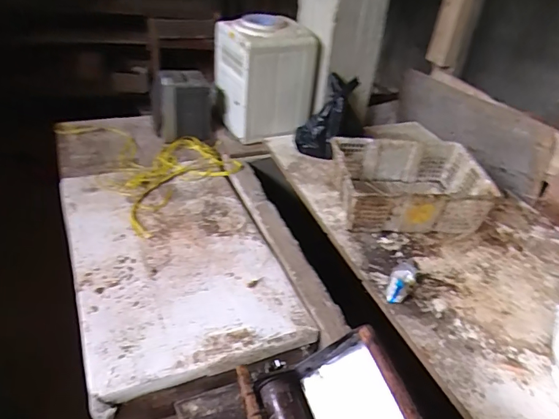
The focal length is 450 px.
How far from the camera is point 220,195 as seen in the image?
1580mm

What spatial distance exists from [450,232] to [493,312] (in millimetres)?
303

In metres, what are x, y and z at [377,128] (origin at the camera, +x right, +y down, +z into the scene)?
(0.463, -0.385, 2.138)

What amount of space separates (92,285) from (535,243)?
1344 mm

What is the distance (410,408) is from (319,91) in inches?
56.03

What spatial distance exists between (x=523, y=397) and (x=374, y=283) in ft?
1.408

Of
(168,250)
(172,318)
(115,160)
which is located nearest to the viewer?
(172,318)

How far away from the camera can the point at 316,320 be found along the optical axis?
116.4 centimetres

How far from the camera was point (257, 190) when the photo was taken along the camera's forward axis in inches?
62.63

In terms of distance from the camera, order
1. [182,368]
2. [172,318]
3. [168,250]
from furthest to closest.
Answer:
[168,250]
[172,318]
[182,368]

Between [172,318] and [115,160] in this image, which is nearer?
[172,318]

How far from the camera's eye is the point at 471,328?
1.142m

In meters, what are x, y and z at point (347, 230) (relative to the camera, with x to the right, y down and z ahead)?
(0.214, 0.064, 1.415)

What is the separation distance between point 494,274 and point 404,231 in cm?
28.4

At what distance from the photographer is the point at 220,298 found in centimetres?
118.0

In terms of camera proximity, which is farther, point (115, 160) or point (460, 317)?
point (115, 160)

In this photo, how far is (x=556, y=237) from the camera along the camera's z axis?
149.2cm

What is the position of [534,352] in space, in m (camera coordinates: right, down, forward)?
(0.619, 0.348, 1.097)

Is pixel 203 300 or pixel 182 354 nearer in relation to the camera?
pixel 182 354

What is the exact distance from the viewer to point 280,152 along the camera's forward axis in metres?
1.811

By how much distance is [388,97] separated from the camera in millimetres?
2494

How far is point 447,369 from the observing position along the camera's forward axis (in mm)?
1037

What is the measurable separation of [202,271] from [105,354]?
0.342 m
